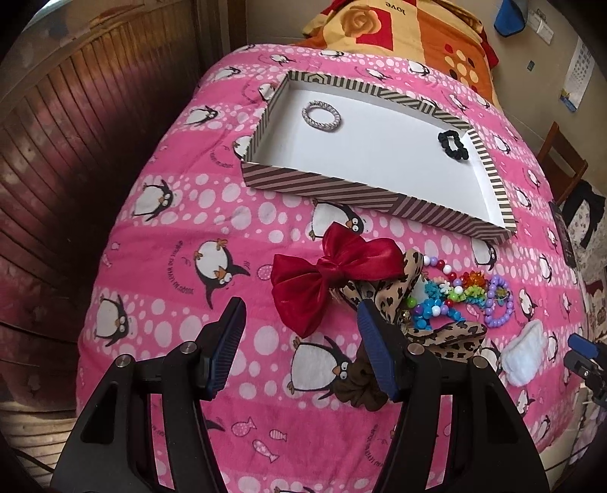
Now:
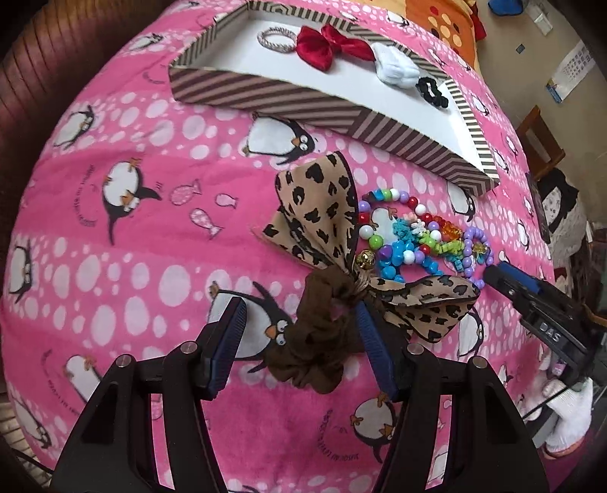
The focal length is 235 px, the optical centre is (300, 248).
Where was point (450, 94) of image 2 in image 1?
[472, 143]
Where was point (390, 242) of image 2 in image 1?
[422, 300]
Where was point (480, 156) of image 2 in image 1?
[500, 206]
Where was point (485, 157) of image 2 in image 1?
[504, 207]
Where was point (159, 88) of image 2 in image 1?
[229, 172]
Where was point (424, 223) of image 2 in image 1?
[449, 282]
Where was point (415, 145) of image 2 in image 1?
[442, 215]
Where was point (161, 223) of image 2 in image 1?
[252, 294]
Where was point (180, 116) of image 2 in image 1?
[253, 202]
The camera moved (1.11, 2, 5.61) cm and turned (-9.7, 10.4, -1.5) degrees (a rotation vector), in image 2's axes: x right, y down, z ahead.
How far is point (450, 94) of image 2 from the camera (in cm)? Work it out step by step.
Same point in image 1: (472, 143)
Lens distortion: too large to triangulate
Depth ≈ 24.7 cm
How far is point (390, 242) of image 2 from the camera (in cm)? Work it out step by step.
Same point in image 1: (422, 300)
Lens distortion: too large to triangulate
Depth ≈ 15.9 cm
